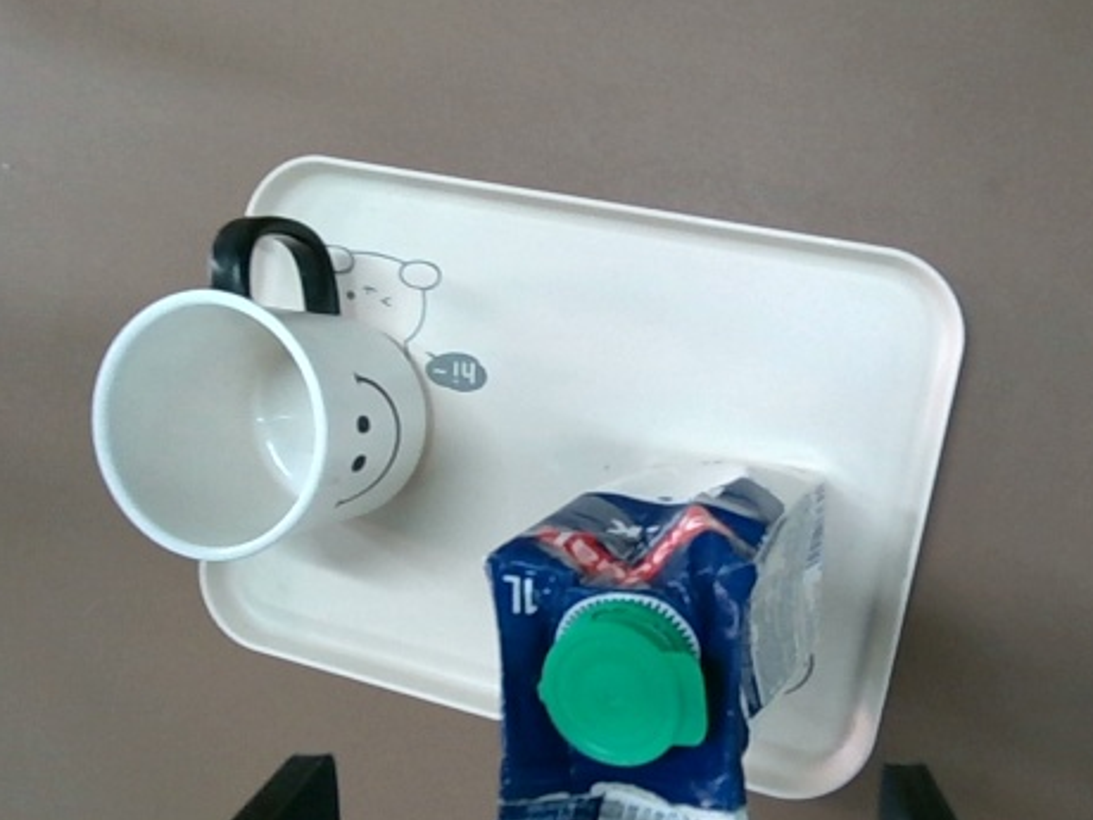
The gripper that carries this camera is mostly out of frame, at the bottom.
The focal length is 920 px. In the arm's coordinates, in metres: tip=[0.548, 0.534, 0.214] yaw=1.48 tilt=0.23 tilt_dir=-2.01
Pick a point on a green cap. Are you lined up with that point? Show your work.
Green cap: pixel (621, 683)
Spot straight below the gripper: (642, 749)
Offset right in the image ≈ -0.004 m
Offset up in the image ≈ 0.014 m
Image right, in the arm's axes = (cos(yaw), sin(yaw)) = (cos(1.48), sin(1.48)) = (0.091, 0.996)
Image up, in the arm's axes = (-sin(yaw), cos(yaw)) = (-0.996, 0.091)
Move = offset right × image right + offset up × image up = -0.004 × (0.091, 0.996) + 0.014 × (-0.996, 0.091) = (-0.014, -0.003) m
Target = tip + move = (0.548, 0.534) + (-0.014, -0.003) = (0.534, 0.531) m
Distance to move = √((-0.014)² + (-0.003)²) = 0.014 m
Lined up (within 0.02 m)? 0.014 < 0.02, so yes
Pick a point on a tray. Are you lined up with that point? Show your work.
Tray: pixel (595, 341)
Spot straight below the gripper: (642, 749)
Offset right in the image ≈ -0.068 m
Offset up in the image ≈ 0.097 m
Image right, in the arm's axes = (cos(yaw), sin(yaw)) = (cos(1.48), sin(1.48)) = (0.091, 0.996)
Image up, in the arm's axes = (-sin(yaw), cos(yaw)) = (-0.996, 0.091)
Move = offset right × image right + offset up × image up = -0.068 × (0.091, 0.996) + 0.097 × (-0.996, 0.091) = (-0.103, -0.059) m
Target = tip + move = (0.548, 0.534) + (-0.103, -0.059) = (0.445, 0.475) m
Distance to move = √((-0.103)² + (-0.059)²) = 0.119 m
Lined up (within 0.02 m)? 0.119 ≥ 0.02, so no
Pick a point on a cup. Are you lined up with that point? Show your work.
Cup: pixel (253, 424)
Spot straight below the gripper: (642, 749)
Offset right in the image ≈ -0.222 m
Offset up in the image ≈ 0.065 m
Image right, in the arm's axes = (cos(yaw), sin(yaw)) = (cos(1.48), sin(1.48)) = (0.091, 0.996)
Image up, in the arm's axes = (-sin(yaw), cos(yaw)) = (-0.996, 0.091)
Move = offset right × image right + offset up × image up = -0.222 × (0.091, 0.996) + 0.065 × (-0.996, 0.091) = (-0.085, -0.215) m
Target = tip + move = (0.548, 0.534) + (-0.085, -0.215) = (0.463, 0.319) m
Distance to move = √((-0.085)² + (-0.215)²) = 0.231 m
Lined up (within 0.02 m)? 0.231 ≥ 0.02, so no
